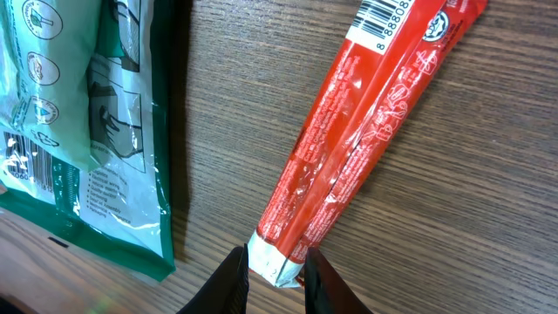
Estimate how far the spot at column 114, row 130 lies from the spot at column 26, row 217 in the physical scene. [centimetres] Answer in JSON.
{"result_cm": 11.4}

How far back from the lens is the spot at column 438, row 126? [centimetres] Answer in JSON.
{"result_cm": 9.3}

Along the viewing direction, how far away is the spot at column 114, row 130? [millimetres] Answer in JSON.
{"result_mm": 134}

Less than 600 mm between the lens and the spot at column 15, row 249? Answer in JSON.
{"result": true}

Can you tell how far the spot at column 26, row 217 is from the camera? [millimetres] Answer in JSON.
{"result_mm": 184}

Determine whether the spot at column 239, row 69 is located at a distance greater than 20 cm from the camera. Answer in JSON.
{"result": false}

